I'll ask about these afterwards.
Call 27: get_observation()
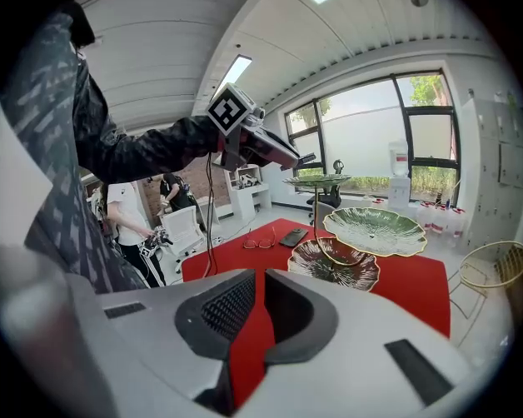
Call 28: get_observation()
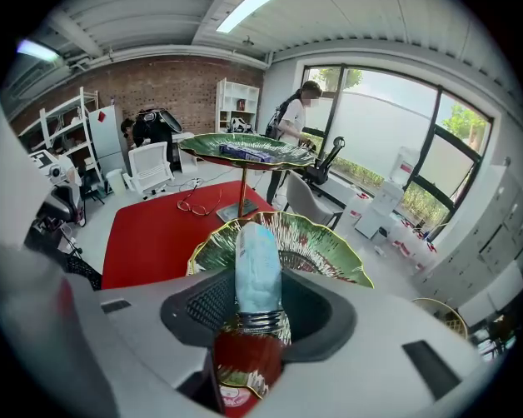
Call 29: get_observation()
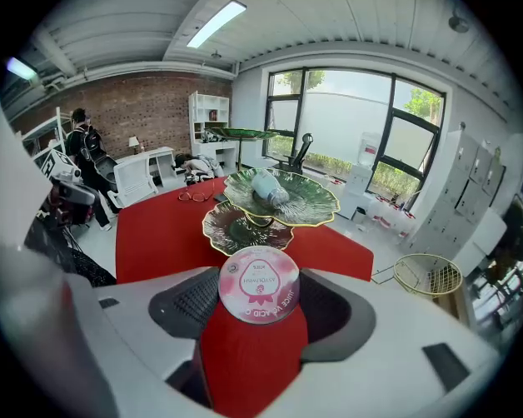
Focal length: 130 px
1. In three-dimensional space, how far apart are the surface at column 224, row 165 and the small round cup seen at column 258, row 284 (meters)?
3.89
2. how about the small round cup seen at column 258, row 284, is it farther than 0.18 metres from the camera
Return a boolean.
False
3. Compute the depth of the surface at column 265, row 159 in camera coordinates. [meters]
3.11
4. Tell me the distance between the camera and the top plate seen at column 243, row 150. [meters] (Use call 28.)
0.15
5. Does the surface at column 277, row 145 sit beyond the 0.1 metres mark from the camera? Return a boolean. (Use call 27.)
True
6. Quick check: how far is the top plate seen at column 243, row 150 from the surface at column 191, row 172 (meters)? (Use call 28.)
2.84
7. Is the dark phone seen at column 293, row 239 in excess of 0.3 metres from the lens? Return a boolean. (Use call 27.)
True
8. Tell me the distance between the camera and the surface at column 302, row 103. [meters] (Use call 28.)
0.98
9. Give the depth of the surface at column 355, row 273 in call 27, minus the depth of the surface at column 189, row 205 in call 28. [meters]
-0.17
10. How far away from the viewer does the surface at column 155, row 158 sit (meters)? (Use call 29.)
2.12
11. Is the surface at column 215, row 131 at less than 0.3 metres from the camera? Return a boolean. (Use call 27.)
True
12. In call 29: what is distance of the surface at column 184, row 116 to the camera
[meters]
2.36
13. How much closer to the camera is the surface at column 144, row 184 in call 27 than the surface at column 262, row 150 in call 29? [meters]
1.02
